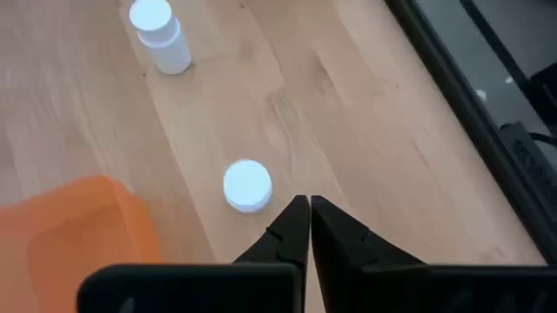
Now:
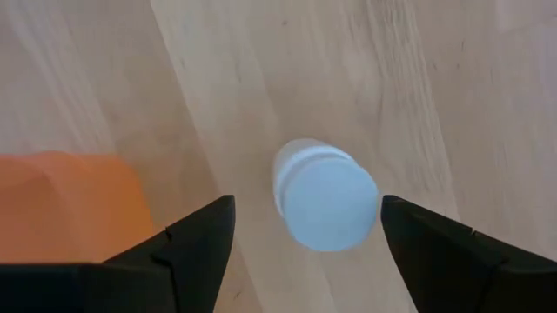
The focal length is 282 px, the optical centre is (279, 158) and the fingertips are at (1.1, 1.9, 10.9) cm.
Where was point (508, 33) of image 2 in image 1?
[351, 107]
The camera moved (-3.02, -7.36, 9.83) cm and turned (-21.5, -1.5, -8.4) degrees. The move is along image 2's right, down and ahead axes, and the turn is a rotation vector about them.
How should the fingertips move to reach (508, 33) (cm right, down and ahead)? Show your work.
Match in image 1: (351, 107)
Lens distortion: small
With the camera's turn undone = (351, 107) rotated by (21.5, 1.5, 8.4) degrees = (387, -3)
Parallax in x = 387 − 508 = -121 px
Pixels from centre = 387 − 279 = 108 px
Depth = (focal length × move right − pixels from centre × move ahead) ÷ parallax = (282 × (-3.02) − 108 × 9.83) ÷ (-121) = (-851.64 − 1061.64) ÷ (-121) = -1913.28 ÷ (-121) = 15.8 cm
Right of the camera ≈ 13.0 cm
Down from the camera ≈ -7.1 cm
From the fingertips = (right, down, depth) − fingertips = (13.0, -7.1, 15.8) − (1.1, 1.9, 10.9) = (11.9, -9.0, 4.9) cm
If I closed now, would that point be between the fingertips? no
